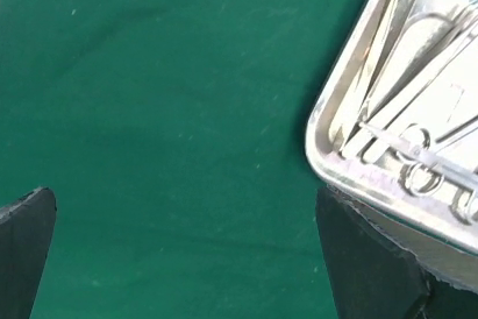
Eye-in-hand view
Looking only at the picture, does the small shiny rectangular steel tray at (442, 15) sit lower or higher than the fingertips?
higher
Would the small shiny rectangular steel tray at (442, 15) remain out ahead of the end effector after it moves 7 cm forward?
yep
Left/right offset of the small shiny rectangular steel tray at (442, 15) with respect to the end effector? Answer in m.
right: 0.157
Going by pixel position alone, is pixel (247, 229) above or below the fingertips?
below
